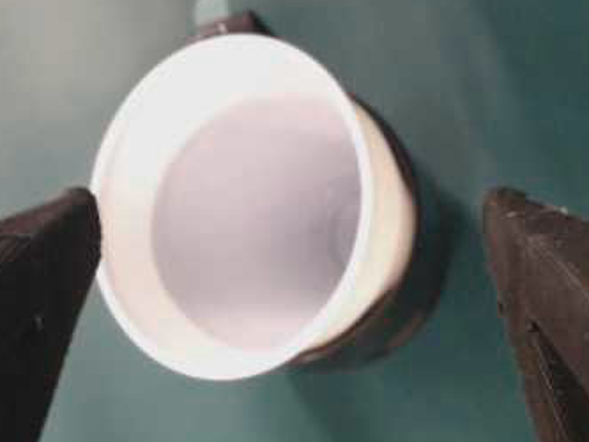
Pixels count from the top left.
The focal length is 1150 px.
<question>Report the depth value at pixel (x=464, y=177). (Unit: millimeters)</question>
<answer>351 mm</answer>
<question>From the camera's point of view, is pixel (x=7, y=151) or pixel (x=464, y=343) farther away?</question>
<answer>Pixel (x=7, y=151)</answer>
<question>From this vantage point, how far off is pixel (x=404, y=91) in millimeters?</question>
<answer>362 mm</answer>
